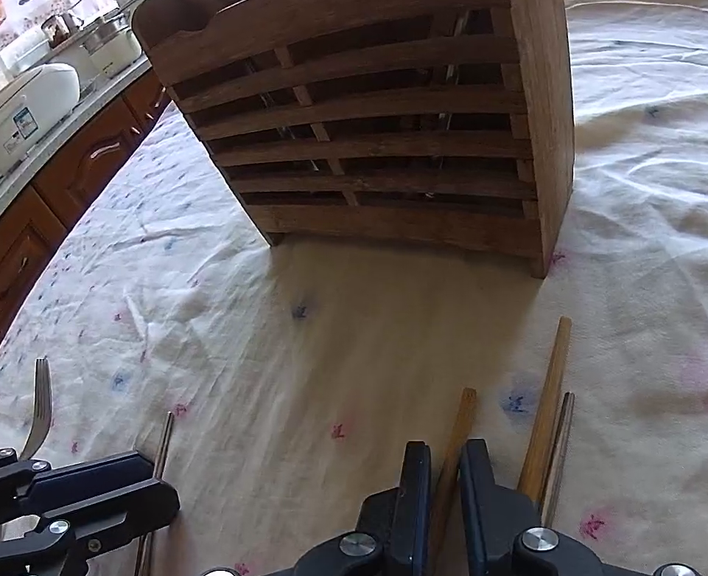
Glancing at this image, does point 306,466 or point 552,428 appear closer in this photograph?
point 552,428

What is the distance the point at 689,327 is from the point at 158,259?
11.09 inches

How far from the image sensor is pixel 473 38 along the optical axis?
10.1 cm

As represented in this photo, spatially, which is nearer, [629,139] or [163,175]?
[629,139]

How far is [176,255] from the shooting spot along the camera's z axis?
0.870 ft

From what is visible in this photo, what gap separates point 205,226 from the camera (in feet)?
0.897

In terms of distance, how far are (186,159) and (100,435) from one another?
10.52 inches

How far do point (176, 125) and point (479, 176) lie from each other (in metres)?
0.467

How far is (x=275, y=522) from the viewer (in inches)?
5.11

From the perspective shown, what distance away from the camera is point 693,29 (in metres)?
0.254

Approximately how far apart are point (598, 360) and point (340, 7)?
13.0cm

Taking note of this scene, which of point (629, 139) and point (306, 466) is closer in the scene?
point (306, 466)

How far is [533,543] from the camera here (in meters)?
0.069

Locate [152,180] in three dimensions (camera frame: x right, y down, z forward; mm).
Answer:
(-190, -102, 388)

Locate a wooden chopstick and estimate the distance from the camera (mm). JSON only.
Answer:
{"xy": [456, 430], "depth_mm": 126}

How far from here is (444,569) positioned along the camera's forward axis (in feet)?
0.332

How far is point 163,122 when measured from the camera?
1.750 ft

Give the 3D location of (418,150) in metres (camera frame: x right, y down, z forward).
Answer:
(0.019, -0.044, 0.139)
